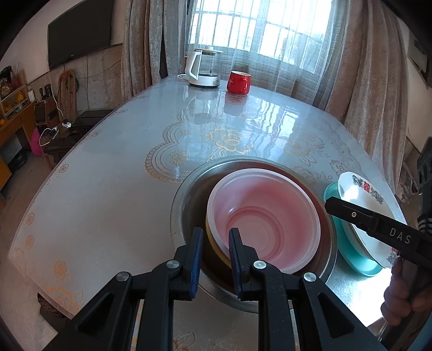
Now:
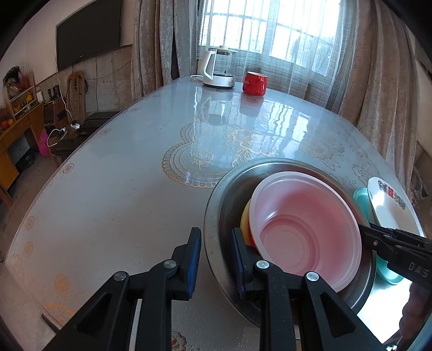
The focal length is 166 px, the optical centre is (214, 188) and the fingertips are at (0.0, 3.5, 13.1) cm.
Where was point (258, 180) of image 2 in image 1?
[221, 176]
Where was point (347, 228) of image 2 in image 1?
[307, 217]
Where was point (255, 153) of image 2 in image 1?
[230, 151]
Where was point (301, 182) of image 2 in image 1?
[264, 178]
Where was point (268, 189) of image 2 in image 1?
[230, 184]
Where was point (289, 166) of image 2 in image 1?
[253, 163]
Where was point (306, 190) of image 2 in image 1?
[269, 184]
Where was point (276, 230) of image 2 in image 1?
[243, 220]
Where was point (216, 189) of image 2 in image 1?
[182, 185]
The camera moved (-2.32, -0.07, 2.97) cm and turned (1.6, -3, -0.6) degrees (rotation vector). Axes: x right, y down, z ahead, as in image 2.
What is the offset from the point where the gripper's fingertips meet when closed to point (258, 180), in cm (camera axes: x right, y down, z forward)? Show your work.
Same point in image 1: (221, 176)
Lens distortion: small
Without the rotation = (221, 176) rotated by (-1.6, 3, 0.6) degrees = (230, 181)
Disparity in x = 230 - 258 = -28 px
Pixels from centre = 230 - 214 = 16 px
Depth = (focal length × move right - pixels from centre × move ahead) / disparity = (166 × (-2.32) - 16 × 2.97) / (-28) = (-385.12 - 47.52) / (-28) = -432.64 / (-28) = 15.5 cm
Right of the camera = (x - centre x) × depth / focal length = (258 - 214) × 15.5 / 166 = 4.1 cm
Down from the camera = (y - centre y) × depth / focal length = (180 - 188) × 15.5 / 166 = -0.7 cm
Offset = (right, down, depth) - fingertips = (4.1, -0.7, 15.5) - (0.0, 3.5, 13.1) = (4.1, -4.2, 2.4) cm
Would closing now pinch that exact spot? no
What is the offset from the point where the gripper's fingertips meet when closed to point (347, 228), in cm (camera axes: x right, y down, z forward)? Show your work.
Same point in image 1: (307, 217)
Lens distortion: too large to triangulate
Depth by eye ≈ 12.1 cm
Right of the camera ≈ 13.0 cm
Down from the camera ≈ 3.9 cm
Offset = (right, down, depth) - fingertips = (13.0, 3.9, 12.1) - (0.0, 3.5, 13.1) = (13.0, 0.4, -1.0) cm
Would closing now pinch that exact spot? no
